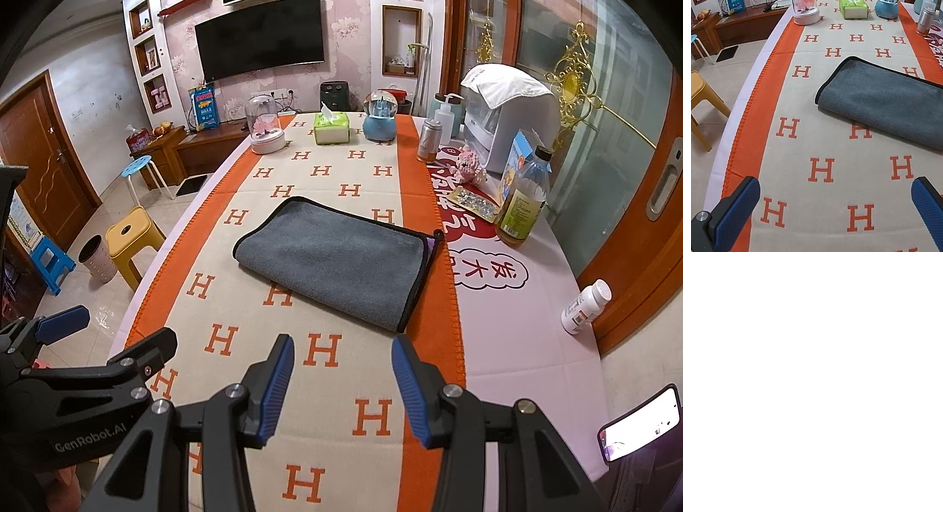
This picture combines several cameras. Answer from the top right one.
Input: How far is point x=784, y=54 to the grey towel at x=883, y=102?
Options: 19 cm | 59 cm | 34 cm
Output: 34 cm
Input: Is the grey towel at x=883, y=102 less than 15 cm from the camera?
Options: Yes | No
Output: No
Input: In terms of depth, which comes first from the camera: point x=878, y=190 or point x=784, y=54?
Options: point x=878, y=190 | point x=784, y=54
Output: point x=878, y=190
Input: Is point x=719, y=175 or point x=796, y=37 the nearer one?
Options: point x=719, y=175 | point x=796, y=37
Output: point x=719, y=175
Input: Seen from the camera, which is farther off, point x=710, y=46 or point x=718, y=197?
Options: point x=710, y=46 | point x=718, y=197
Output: point x=710, y=46
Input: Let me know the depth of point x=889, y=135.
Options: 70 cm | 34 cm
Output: 34 cm
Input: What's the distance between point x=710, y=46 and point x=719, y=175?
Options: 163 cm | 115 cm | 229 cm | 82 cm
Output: 229 cm
